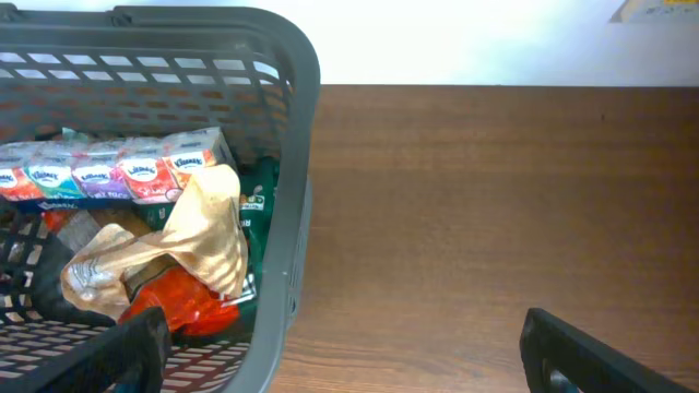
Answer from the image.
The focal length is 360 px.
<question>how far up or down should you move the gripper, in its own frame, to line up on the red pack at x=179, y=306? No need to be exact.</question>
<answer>19 centimetres down</answer>
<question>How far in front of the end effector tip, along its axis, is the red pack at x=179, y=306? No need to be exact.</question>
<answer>around 21 centimetres</answer>
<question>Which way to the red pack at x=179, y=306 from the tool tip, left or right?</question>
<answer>left</answer>
